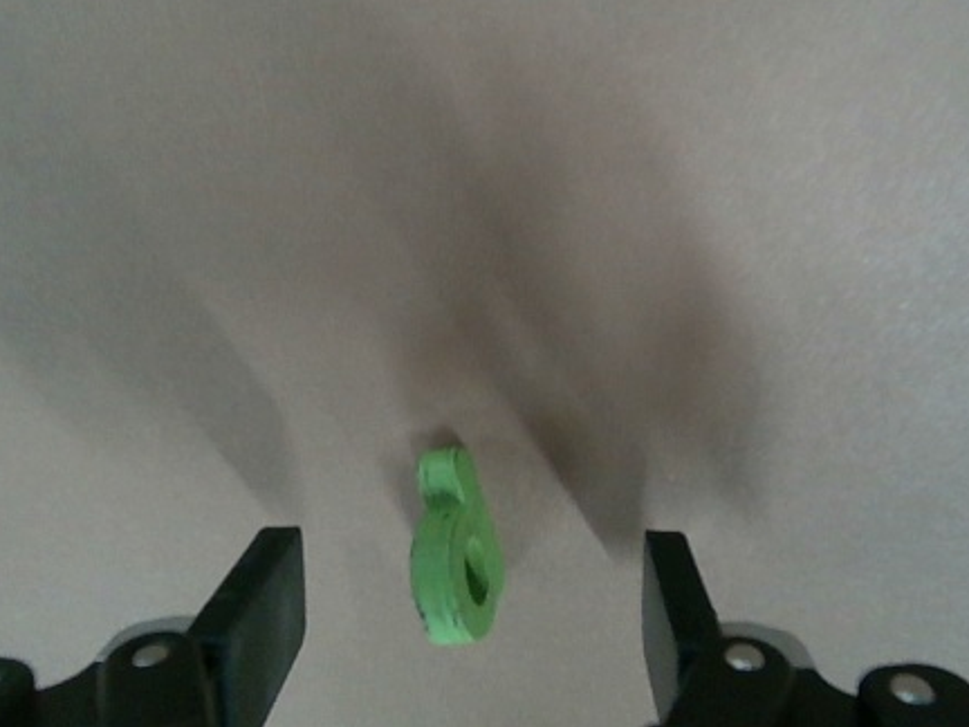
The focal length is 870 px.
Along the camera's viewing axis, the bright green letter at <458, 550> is 0.154 m out.
